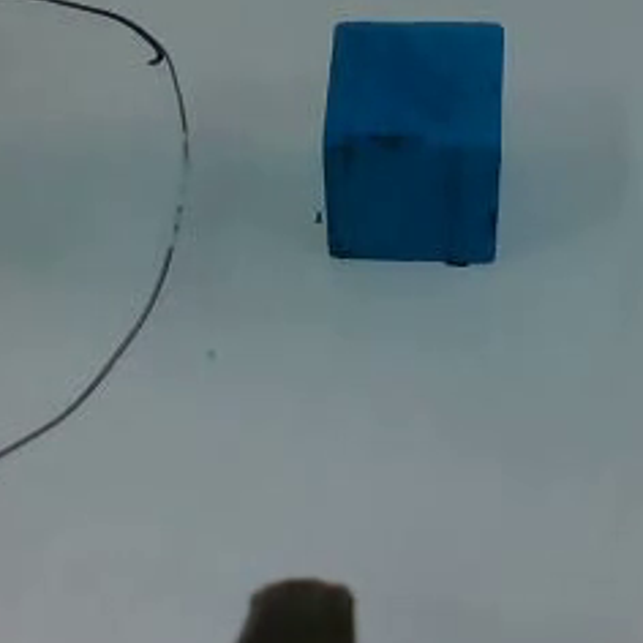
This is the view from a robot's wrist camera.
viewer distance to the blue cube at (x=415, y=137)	0.437 m
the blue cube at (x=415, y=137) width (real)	0.047 m
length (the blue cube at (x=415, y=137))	0.067 m
